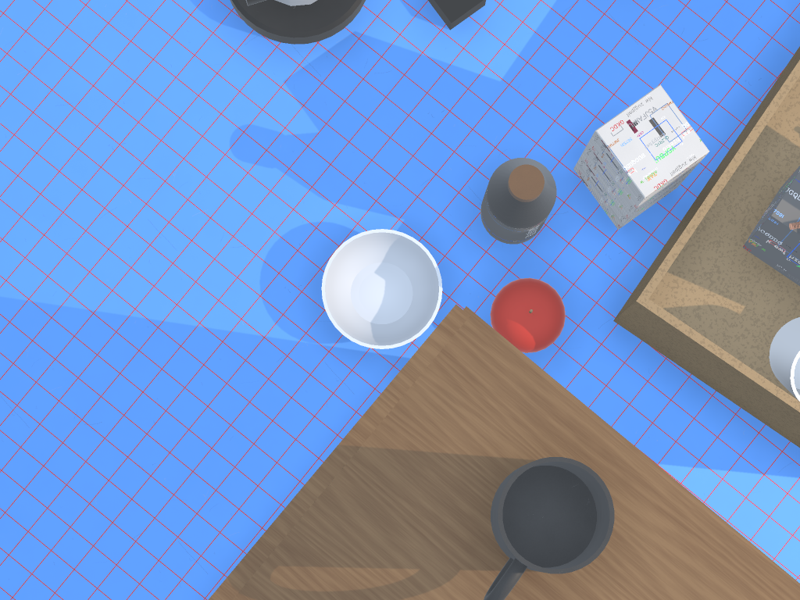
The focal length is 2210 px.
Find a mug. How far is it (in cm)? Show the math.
Position in the image: (549, 520)
Endpoints: (492, 526), (610, 535)
Span in the image = √((610 - 492)² + (535 - 526)²) = 118 px
True span ≈ 7.7 cm
Depth = focal length · true span / span in the image = 2210 · 7.7 / 118 = 144.2 cm
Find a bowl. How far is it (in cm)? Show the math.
Position in the image: (381, 289)
Endpoints: (339, 331), (423, 247)
Span in the image = √((423 - 339)² + (331 - 247)²) = 119 px
True span ≈ 10.7 cm
Depth = focal length · true span / span in the image = 2210 · 10.7 / 119 = 198.7 cm
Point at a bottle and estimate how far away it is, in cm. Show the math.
Position in the image: (518, 200)
Endpoints: (487, 185), (547, 215)
Span in the image = √((547 - 487)² + (215 - 185)²) = 67 px
True span ≈ 5.8 cm
Depth = focal length · true span / span in the image = 2210 · 5.8 / 67 = 191.3 cm
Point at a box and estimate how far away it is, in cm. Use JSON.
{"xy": [640, 157], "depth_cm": 182.7}
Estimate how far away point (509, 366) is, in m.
1.50
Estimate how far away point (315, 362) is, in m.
2.00
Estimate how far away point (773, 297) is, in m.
2.01
